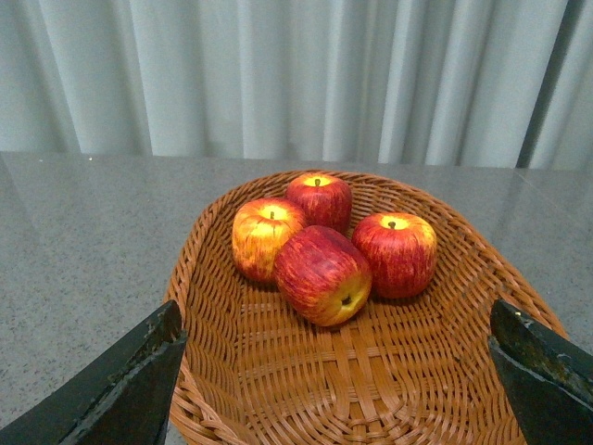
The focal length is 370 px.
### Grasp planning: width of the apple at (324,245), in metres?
About 0.073m.

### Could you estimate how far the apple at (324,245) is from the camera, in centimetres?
Somewhere near 26.9cm.

